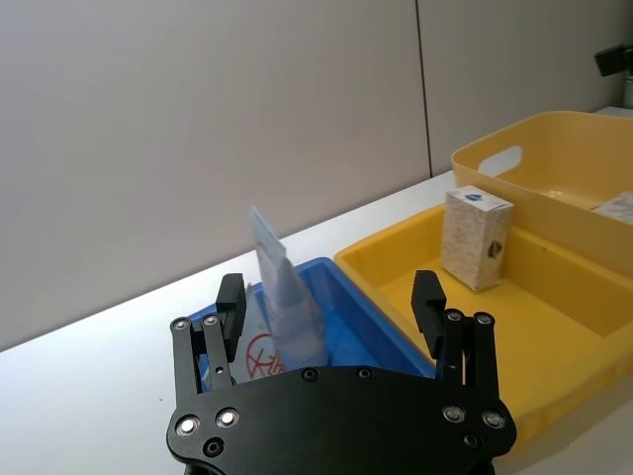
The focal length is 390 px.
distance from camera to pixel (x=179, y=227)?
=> roughly 55 centimetres
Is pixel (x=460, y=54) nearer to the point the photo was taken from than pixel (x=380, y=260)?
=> no
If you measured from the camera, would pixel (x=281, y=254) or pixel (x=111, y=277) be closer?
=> pixel (x=281, y=254)
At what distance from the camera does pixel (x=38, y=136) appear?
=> roughly 43 centimetres
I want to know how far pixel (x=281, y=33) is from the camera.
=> roughly 49 centimetres
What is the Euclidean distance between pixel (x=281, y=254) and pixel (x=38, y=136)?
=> roughly 34 centimetres
